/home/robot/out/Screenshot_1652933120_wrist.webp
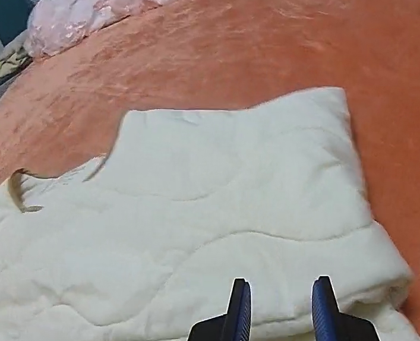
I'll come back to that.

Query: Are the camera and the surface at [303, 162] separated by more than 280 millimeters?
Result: no
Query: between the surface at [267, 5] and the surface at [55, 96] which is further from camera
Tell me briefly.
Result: The surface at [55, 96] is deeper.
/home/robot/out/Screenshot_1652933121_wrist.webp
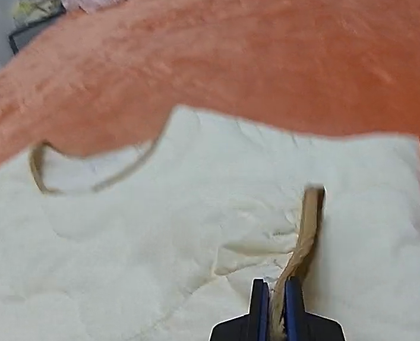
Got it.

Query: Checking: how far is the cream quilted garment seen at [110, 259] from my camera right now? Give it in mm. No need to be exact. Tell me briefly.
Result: The depth is 259 millimeters.
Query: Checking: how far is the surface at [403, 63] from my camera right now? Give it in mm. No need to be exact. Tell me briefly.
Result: It's roughly 407 millimeters from the lens.
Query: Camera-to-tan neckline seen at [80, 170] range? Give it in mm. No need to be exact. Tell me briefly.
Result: It's roughly 371 millimeters from the lens.
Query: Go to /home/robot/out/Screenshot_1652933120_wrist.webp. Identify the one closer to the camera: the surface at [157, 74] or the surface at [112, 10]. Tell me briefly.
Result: The closer one is the surface at [157, 74].
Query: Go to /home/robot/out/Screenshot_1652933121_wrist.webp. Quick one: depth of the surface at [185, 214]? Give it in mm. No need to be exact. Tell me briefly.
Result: Maybe 264 millimeters.
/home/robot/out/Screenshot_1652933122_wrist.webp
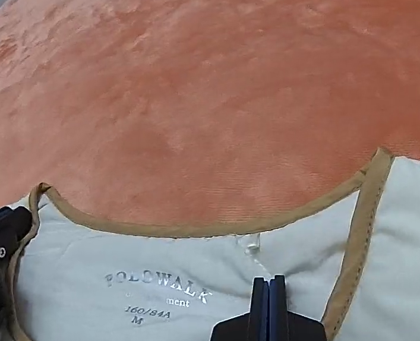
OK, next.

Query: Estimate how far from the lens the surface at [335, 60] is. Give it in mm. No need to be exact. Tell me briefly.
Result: The depth is 175 millimeters.
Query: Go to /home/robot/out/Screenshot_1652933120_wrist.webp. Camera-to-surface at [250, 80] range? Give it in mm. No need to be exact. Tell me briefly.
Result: It's 420 millimeters away.
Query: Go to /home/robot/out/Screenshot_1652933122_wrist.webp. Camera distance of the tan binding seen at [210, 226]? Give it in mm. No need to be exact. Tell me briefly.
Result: It's roughly 136 millimeters from the lens.
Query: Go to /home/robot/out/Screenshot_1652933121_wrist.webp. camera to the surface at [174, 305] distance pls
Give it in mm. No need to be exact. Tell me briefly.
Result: The camera is 211 millimeters from the surface at [174, 305].
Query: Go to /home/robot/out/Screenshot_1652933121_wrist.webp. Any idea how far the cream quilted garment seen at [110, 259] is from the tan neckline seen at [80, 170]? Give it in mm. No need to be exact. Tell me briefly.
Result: About 143 millimeters.
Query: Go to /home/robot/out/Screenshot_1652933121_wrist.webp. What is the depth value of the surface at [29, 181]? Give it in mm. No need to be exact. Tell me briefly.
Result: It's about 367 millimeters away.
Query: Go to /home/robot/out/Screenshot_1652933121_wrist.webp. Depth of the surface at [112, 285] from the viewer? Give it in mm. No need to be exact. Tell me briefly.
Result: 240 millimeters.
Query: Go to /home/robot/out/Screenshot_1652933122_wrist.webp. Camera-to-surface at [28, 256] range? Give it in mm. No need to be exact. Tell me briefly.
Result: About 161 millimeters from the camera.
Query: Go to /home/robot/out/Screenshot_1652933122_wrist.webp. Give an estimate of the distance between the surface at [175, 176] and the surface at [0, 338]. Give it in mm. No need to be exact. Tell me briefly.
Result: Somewhere around 107 millimeters.
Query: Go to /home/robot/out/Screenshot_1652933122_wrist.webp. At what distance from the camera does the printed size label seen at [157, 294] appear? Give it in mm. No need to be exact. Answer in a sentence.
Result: The camera is 124 millimeters from the printed size label seen at [157, 294].
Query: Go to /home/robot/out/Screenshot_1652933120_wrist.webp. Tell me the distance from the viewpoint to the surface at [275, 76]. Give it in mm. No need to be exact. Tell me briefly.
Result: Roughly 406 millimeters.
